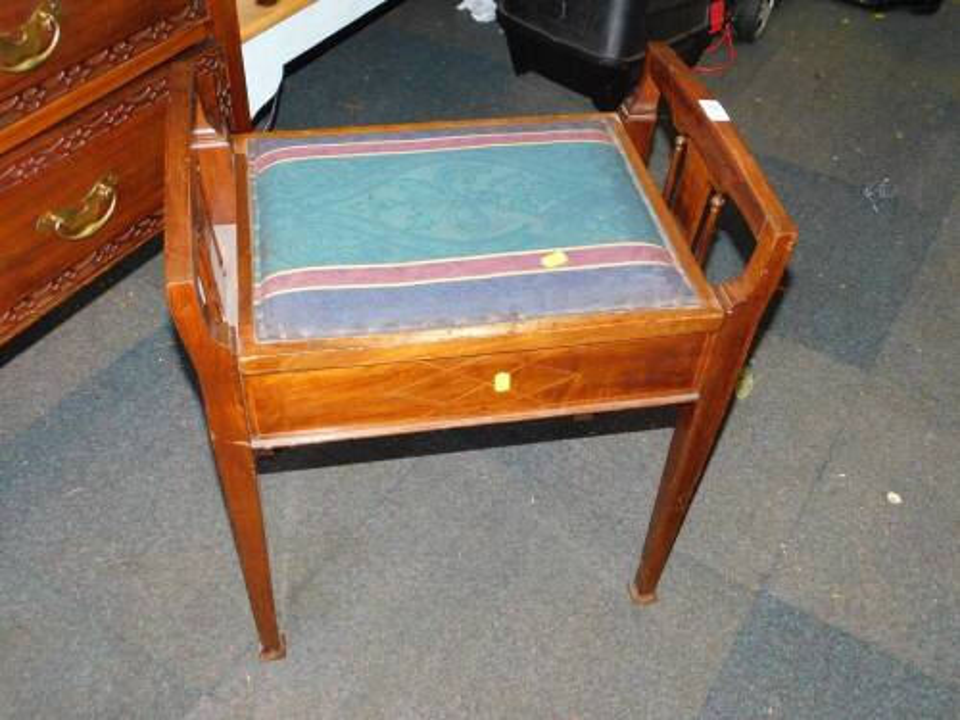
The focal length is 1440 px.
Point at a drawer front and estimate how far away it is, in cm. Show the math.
Position in the image: (471, 386)
Opposite edges: (252, 409), (697, 363)
Size in the image = √((697 - 252)² + (409 - 363)²) = 447 px
Actual size ≈ 40.2 cm
Depth = focal length · actual size / size in the image = 1440 · 40.2 / 447 = 129.5 cm
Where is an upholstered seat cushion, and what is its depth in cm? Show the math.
Position in the image: (452, 231)
Opposite edges: (252, 235), (659, 227)
Size in the image = √((659 - 252)² + (235 - 227)²) = 407 px
Actual size ≈ 37.5 cm
Depth = focal length · actual size / size in the image = 1440 · 37.5 / 407 = 132.7 cm
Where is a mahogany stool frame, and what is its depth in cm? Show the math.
Position in the image: (477, 356)
Opposite edges: (189, 356), (776, 287)
Size in the image = √((776 - 189)² + (356 - 287)²) = 591 px
Actual size ≈ 52.8 cm
Depth = focal length · actual size / size in the image = 1440 · 52.8 / 591 = 128.6 cm
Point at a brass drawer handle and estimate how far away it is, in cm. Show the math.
Position in the image: (83, 214)
Opposite edges: (39, 231), (116, 192)
Size in the image = √((116 - 39)² + (231 - 192)²) = 86 px
Actual size ≈ 8.9 cm
Depth = focal length · actual size / size in the image = 1440 · 8.9 / 86 = 149.0 cm
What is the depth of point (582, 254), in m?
1.304
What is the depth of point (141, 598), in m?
1.585
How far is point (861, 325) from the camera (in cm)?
199.9
